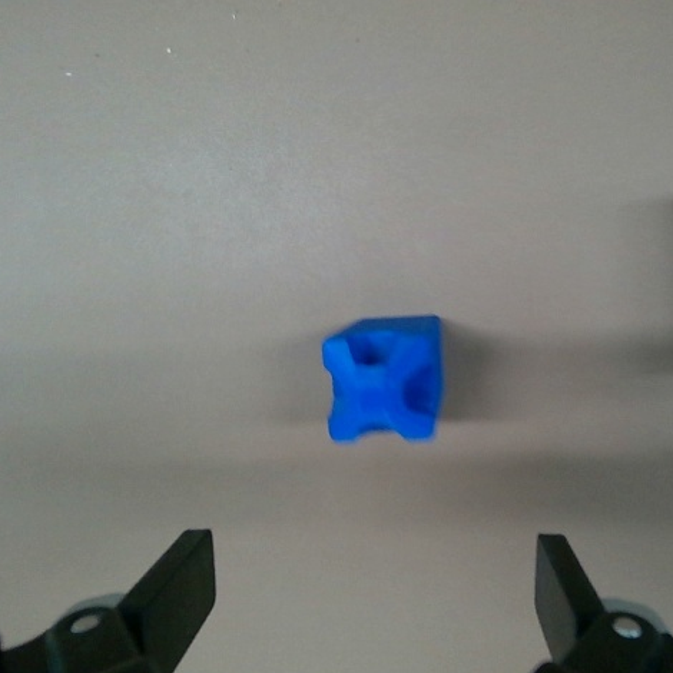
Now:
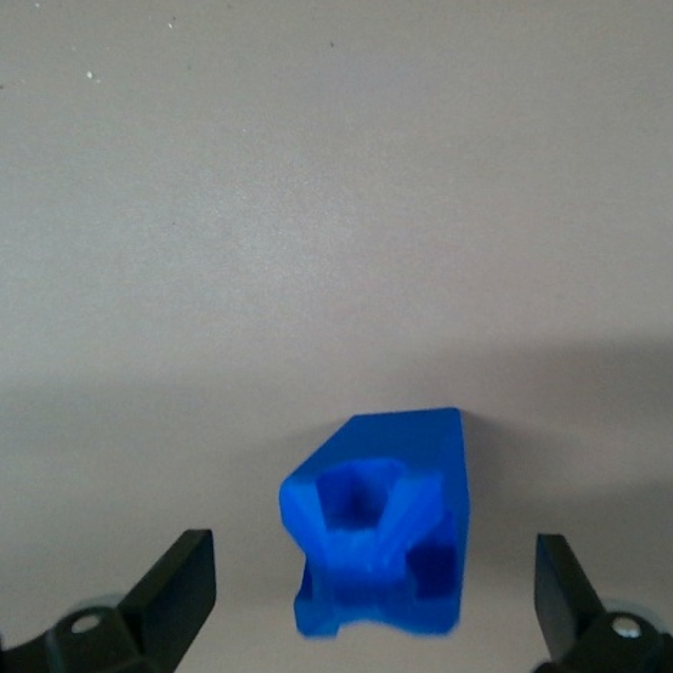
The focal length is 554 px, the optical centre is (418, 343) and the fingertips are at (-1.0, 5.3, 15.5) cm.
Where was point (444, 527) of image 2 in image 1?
[427, 375]
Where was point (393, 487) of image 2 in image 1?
[395, 344]
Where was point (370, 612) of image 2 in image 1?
[379, 421]
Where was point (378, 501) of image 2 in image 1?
[387, 351]
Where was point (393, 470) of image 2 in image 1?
[395, 337]
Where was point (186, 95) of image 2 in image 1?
[244, 71]
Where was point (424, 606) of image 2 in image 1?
[414, 417]
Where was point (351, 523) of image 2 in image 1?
[369, 362]
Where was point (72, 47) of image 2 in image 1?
[156, 28]
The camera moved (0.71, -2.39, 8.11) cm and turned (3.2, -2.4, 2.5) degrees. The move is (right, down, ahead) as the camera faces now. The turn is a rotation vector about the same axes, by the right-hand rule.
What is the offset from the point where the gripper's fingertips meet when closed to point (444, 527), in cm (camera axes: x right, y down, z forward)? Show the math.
Same point in image 1: (427, 375)
Lens distortion: small
Corrected for the turn = (427, 375) rotated by (-3.2, 2.4, -2.5) degrees = (452, 405)
Shift in y = 405 - 527 = -122 px
Pixels from centre = 405 - 343 = 62 px
Depth = (focal length · move down - pixels from centre · move ahead) / shift = (554 · (-2.39) - 62 · 8.11) / (-122) = (-1324.06 - 502.82) / (-122) = -1826.88 / (-122) = 15.0 cm
Right of the camera = (x - centre x) · depth / focal length = (444 - 418) · 15.0 / 554 = 0.7 cm
Down from the camera = (y - centre y) · depth / focal length = (527 - 343) · 15.0 / 554 = 5.0 cm
Offset = (right, down, depth) - fingertips = (0.7, 5.0, 15.0) - (-1.0, 5.3, 15.5) = (1.7, -0.3, -0.5) cm
Would the fingertips close on that exact spot? yes
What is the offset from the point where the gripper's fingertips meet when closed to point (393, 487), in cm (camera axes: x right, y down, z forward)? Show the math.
Same point in image 1: (395, 344)
Lens distortion: small
Corrected for the turn = (395, 344) rotated by (-3.2, 2.4, -2.5) degrees = (419, 375)
Shift in y = 375 - 487 = -112 px
Pixels from centre = 375 - 343 = 32 px
Depth = (focal length · move down - pixels from centre · move ahead) / shift = (554 · (-2.39) - 32 · 8.11) / (-112) = (-1324.06 - 259.52) / (-112) = -1583.58 / (-112) = 14.1 cm
Right of the camera = (x - centre x) · depth / focal length = (393 - 418) · 14.1 / 554 = -0.6 cm
Down from the camera = (y - centre y) · depth / focal length = (487 - 343) · 14.1 / 554 = 3.7 cm
Offset = (right, down, depth) - fingertips = (-0.6, 3.7, 14.1) - (-1.0, 5.3, 15.5) = (0.4, -1.6, -1.4) cm
Would the fingertips close on that exact spot? maybe
